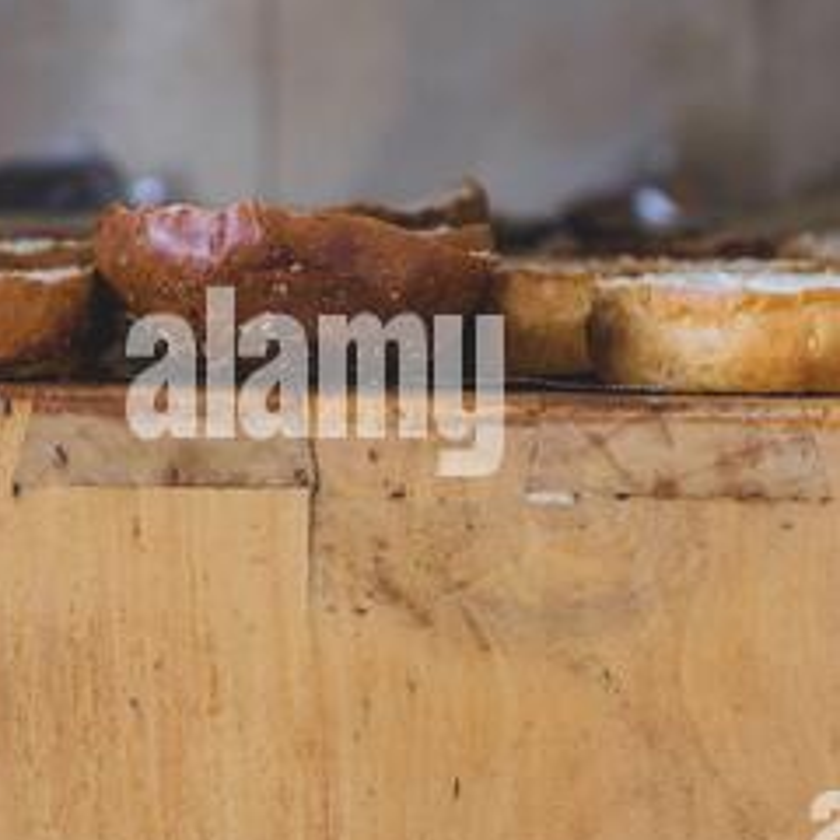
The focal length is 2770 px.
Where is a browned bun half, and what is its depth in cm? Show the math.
Location: (281, 264)
Edge pixels: (96, 250), (488, 278)
Size in pixels = √((488 − 96)² + (278 − 250)²) = 393 px
Physical size ≈ 10.0 cm
Distance from the camera = focal length × physical size ÷ size in pixels = 2770 × 10.0 ÷ 393 = 70.5 cm
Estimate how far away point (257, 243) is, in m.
0.700
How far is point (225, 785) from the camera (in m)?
0.692
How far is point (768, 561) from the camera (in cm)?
68.0
